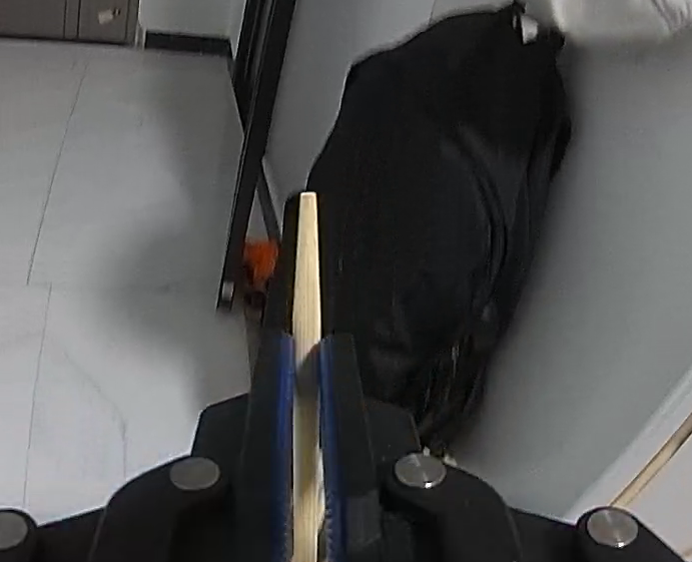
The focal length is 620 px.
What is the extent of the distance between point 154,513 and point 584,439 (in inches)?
17.48

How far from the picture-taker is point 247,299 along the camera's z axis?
3.901ft

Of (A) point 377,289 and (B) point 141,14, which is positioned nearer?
(A) point 377,289

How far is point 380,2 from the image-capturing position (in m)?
0.853

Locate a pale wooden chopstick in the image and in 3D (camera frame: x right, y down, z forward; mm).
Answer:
(307, 279), at (-8, 0, 132)

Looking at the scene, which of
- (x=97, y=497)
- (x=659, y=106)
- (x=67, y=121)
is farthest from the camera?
(x=67, y=121)

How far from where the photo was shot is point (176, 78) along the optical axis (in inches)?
81.47

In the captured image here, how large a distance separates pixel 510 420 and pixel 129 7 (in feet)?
7.118

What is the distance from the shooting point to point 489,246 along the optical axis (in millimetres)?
426

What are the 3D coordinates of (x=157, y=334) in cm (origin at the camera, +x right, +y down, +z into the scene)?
(-35.3, 10.5, 112.8)

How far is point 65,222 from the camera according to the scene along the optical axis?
129.3 cm

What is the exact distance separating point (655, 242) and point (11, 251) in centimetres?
120.5

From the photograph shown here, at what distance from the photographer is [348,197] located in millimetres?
531

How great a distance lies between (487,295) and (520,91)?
0.500 ft

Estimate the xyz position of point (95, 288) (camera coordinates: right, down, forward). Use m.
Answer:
(-0.501, 0.023, 1.173)

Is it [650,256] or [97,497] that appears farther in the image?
[97,497]

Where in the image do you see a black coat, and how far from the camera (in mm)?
[454, 209], 424 mm

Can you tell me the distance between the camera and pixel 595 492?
441 millimetres

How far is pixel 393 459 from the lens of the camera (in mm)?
87
